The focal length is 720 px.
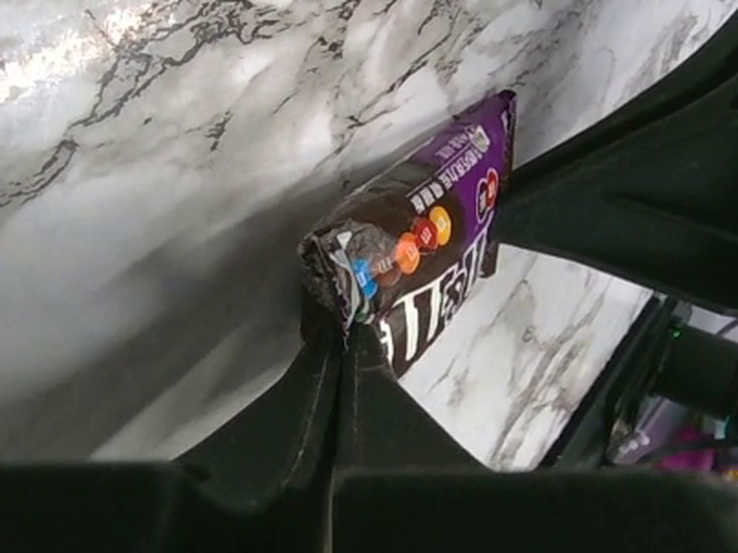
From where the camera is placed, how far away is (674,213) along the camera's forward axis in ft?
0.66

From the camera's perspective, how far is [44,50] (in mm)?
100

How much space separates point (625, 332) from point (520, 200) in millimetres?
309

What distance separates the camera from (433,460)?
0.08 metres

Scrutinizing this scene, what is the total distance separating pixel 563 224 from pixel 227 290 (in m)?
0.11

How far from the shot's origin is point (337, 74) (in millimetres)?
153

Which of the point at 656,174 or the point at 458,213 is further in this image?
the point at 656,174

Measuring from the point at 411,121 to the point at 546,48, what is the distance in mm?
79

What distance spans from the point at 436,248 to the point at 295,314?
0.04 m

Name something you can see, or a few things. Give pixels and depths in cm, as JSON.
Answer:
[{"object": "packet", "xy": [431, 242], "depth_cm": 16.4}]

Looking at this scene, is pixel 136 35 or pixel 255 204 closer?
pixel 136 35

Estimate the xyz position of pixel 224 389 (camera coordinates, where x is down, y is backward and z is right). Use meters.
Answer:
(0.025, -0.159, -0.032)

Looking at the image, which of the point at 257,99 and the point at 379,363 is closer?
the point at 379,363

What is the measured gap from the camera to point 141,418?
14.2cm

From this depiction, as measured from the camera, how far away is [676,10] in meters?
0.34

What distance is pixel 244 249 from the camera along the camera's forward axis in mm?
149

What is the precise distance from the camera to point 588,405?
461mm

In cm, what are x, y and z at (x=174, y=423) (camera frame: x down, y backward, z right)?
(3.0, -15.0, -4.0)
